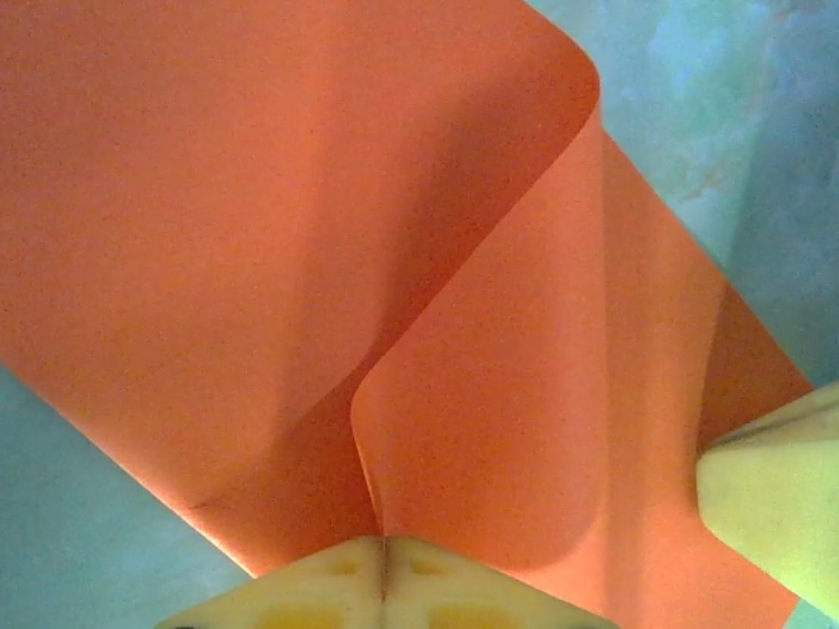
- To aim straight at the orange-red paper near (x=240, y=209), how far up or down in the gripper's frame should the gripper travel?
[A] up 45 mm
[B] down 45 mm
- A
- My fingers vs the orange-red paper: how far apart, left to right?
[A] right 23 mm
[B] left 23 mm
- B
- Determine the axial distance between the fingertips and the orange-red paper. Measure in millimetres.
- 21 mm
